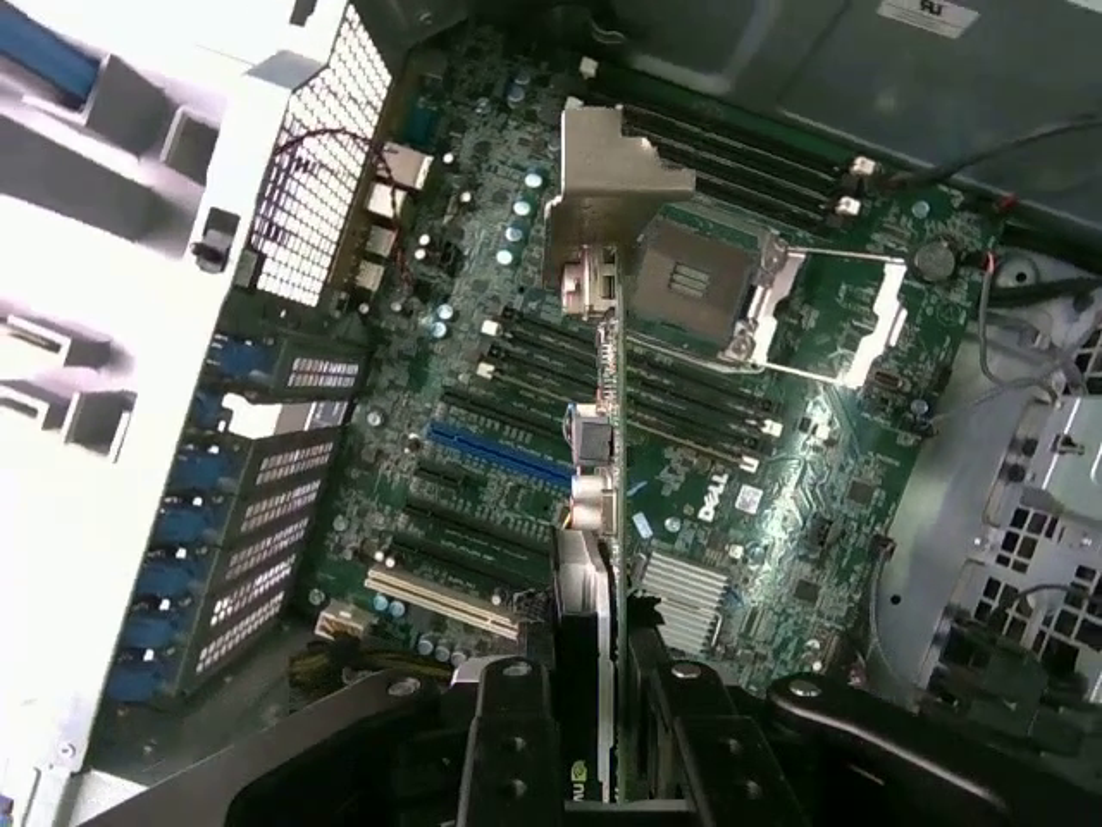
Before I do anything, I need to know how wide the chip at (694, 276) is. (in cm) Somewhere near 5.5cm.
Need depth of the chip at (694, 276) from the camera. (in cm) 34.8cm, roughly.
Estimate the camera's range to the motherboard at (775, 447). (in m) Around 0.350m.
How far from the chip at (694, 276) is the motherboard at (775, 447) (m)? About 0.097m, straight-line.
